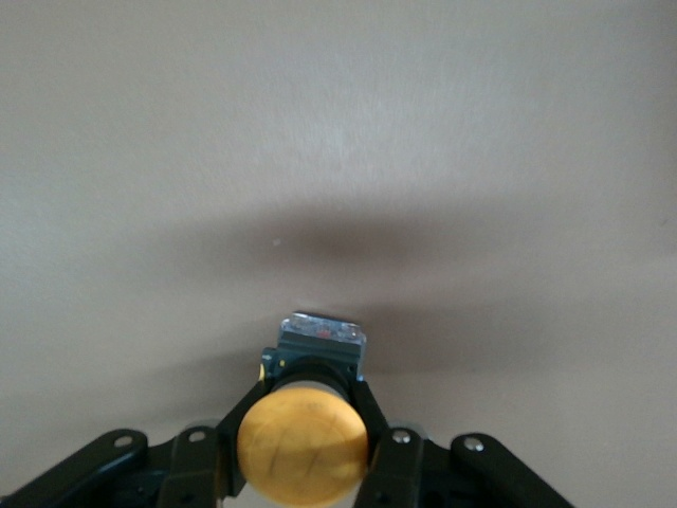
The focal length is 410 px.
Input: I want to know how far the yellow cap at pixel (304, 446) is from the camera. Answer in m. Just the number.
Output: 0.12
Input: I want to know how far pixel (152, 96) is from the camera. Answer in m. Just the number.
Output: 0.18
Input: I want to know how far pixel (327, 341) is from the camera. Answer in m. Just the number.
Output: 0.17
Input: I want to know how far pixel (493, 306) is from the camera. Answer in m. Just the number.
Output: 0.19
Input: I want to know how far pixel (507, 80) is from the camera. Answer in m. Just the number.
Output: 0.18
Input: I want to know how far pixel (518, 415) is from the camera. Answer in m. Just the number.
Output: 0.20
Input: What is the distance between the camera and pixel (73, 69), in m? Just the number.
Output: 0.18
